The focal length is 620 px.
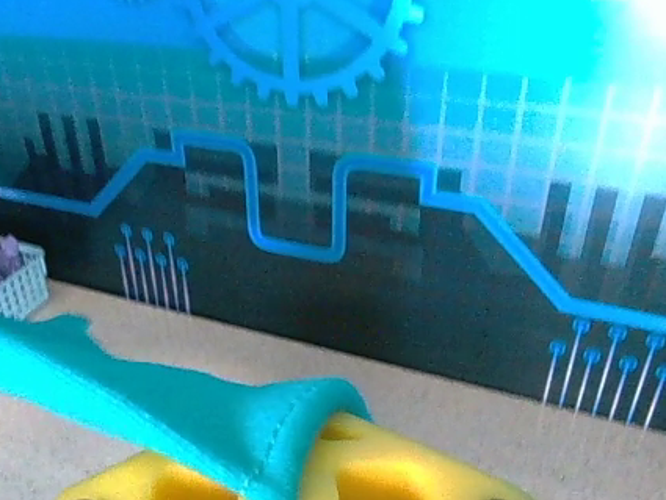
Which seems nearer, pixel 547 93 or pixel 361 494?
pixel 361 494

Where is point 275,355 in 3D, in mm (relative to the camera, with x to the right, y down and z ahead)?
(-80, 142, 845)

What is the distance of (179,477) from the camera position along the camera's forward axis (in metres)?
0.072

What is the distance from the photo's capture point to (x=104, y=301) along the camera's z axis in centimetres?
93.3

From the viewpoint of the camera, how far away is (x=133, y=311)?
916mm

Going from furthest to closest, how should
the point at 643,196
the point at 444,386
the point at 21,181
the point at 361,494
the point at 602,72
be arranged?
the point at 21,181, the point at 444,386, the point at 643,196, the point at 602,72, the point at 361,494

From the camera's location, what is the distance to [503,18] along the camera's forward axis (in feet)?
1.873

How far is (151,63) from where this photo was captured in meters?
0.717

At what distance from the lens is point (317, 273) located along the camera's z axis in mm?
800

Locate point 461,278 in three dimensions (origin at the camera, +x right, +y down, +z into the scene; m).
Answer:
(0.148, 0.032, 0.733)

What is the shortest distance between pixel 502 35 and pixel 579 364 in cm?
39.1

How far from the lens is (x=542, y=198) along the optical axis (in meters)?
0.651

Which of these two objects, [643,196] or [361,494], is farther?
[643,196]

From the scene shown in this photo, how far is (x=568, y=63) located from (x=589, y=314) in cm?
28.2

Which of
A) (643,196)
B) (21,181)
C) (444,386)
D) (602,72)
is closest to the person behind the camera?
(602,72)

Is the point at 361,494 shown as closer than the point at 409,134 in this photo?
Yes

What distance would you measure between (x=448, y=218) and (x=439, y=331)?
0.522ft

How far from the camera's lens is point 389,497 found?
7.5 centimetres

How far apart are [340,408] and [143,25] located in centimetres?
70.3

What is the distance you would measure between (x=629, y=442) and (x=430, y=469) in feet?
2.499

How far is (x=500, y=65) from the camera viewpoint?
59.4cm

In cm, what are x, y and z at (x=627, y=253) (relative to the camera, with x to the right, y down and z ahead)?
(30.0, 0.2, 65.3)

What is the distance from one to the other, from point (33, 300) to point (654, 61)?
847mm
